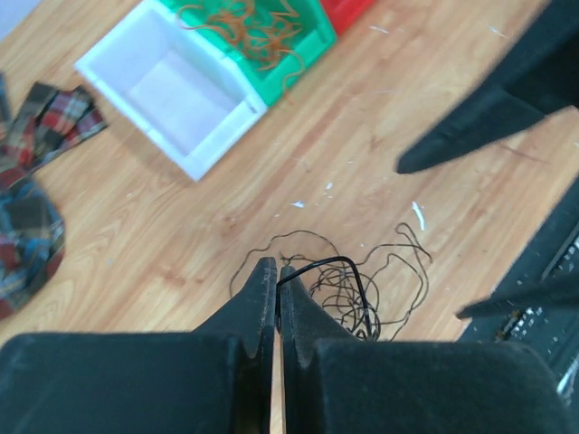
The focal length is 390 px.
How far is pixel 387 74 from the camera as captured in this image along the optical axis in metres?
0.489

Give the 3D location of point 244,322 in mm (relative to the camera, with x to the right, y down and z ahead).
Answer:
(-10, 23, 87)

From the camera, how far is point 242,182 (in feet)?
1.536

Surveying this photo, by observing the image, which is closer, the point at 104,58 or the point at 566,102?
the point at 566,102

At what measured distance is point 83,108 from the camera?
490 millimetres

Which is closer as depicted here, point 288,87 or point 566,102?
point 566,102

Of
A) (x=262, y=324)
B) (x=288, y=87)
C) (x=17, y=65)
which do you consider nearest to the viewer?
(x=262, y=324)

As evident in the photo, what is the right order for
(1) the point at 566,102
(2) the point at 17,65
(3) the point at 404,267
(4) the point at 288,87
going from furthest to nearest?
(2) the point at 17,65, (4) the point at 288,87, (3) the point at 404,267, (1) the point at 566,102

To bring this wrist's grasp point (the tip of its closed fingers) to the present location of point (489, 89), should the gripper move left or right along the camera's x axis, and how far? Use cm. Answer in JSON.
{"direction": "right", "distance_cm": 7.0}

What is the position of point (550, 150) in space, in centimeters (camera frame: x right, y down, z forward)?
(30.2, -7.7, 45.6)

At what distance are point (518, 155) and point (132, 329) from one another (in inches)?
19.18

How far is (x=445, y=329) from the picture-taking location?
41.7 cm

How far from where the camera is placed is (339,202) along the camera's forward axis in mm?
456

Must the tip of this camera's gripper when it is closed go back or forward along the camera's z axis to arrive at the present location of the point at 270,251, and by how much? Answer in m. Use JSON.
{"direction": "forward", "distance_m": 0.299}

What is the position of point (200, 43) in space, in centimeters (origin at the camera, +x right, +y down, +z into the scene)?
(-9.8, -18.9, 42.4)

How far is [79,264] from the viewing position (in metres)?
0.456

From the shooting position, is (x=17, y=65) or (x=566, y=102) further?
(x=17, y=65)

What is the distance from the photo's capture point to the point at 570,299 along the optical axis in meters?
0.111

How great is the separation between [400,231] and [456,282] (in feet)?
0.266

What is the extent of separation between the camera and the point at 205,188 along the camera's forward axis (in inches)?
18.46

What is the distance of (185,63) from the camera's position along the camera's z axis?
0.507 metres

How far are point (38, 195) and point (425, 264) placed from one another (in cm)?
46.0

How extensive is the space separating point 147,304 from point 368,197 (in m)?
0.283

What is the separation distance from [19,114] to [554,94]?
22.59 inches

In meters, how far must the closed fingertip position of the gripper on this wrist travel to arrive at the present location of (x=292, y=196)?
0.315

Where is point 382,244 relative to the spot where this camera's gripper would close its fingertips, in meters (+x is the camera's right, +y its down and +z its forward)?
(0.108, 0.011, 0.293)

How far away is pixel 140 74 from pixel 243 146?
6.71 inches
